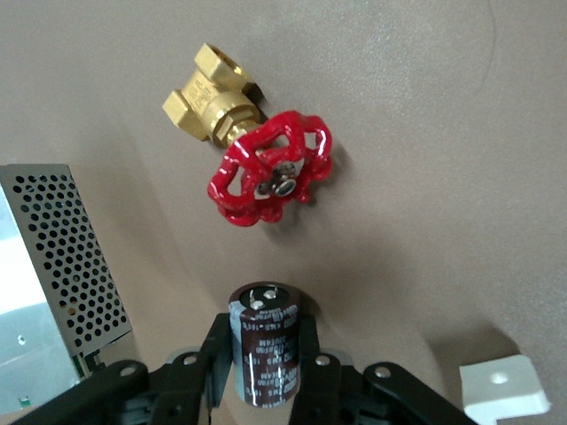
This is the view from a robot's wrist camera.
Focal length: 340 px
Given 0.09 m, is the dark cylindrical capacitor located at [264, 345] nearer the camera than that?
no
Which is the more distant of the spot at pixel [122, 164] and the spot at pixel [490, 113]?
the spot at pixel [122, 164]
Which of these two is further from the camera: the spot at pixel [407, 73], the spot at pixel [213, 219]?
the spot at pixel [213, 219]
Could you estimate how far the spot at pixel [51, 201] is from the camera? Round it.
0.19 m
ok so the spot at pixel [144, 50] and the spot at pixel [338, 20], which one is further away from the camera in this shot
the spot at pixel [144, 50]
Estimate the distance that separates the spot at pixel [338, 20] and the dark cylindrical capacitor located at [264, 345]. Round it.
0.13 m
